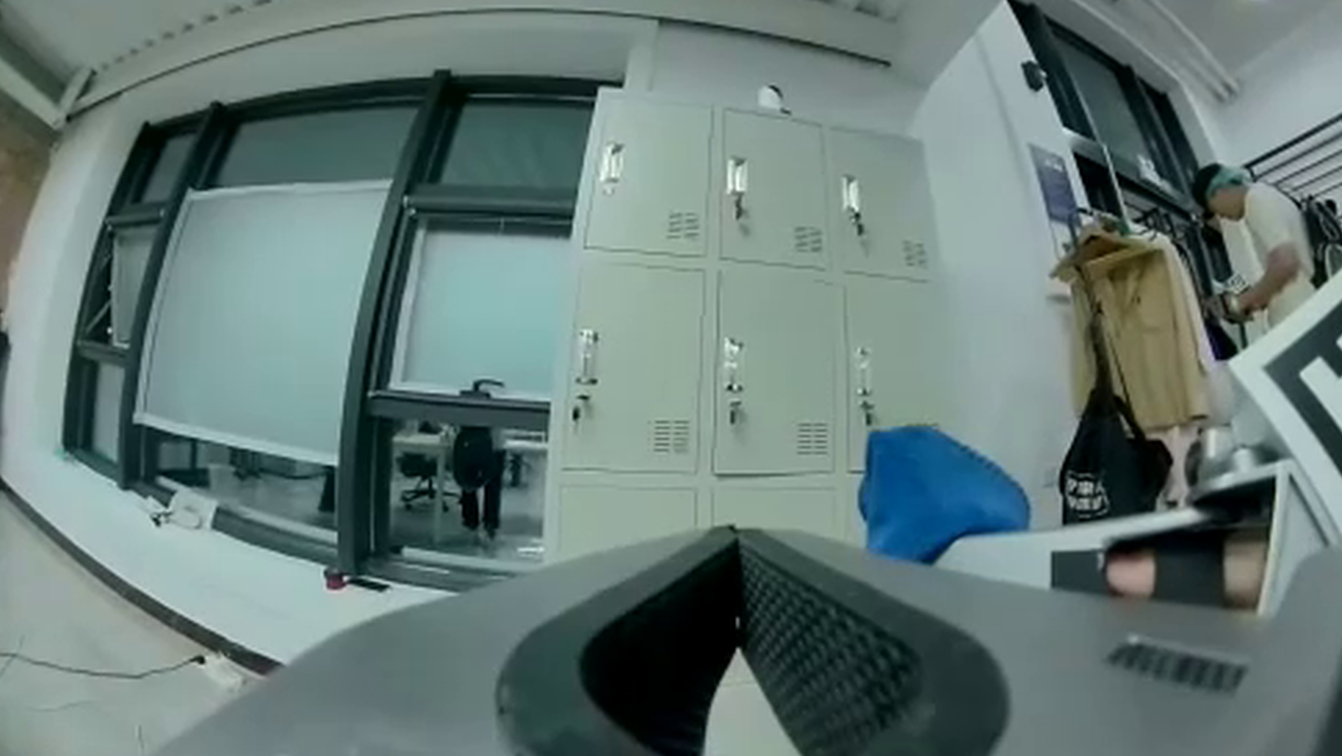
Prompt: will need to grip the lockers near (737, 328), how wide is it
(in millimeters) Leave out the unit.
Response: 268

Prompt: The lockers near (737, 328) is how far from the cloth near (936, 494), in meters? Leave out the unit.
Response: 0.748

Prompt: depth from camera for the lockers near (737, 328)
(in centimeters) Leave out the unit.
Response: 87.9

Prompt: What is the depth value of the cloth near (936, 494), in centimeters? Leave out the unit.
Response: 13.5

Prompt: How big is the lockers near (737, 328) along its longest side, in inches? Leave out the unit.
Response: 17.4

